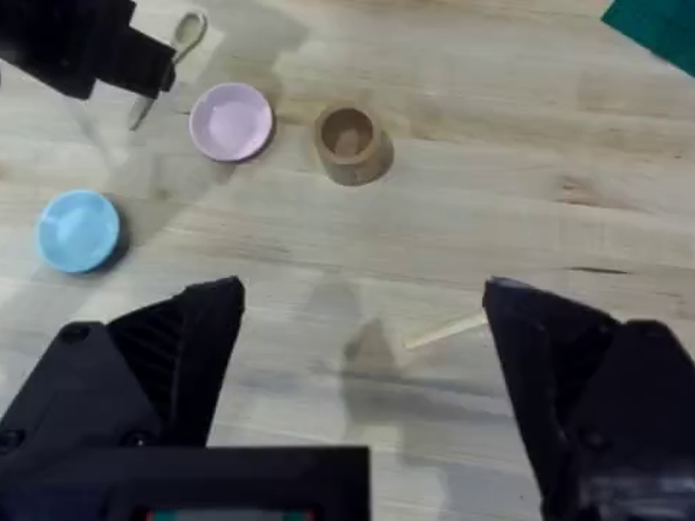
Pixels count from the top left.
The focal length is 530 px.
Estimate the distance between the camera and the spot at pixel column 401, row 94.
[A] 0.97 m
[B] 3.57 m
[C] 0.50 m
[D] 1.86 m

[C] 0.50 m

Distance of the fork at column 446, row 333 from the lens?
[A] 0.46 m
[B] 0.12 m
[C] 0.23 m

[A] 0.46 m

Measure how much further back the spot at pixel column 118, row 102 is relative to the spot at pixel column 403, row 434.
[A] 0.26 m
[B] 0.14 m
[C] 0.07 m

[C] 0.07 m

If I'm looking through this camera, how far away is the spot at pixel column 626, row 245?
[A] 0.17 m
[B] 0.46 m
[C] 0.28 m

[B] 0.46 m

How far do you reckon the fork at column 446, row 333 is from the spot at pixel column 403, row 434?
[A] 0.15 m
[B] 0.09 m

[B] 0.09 m

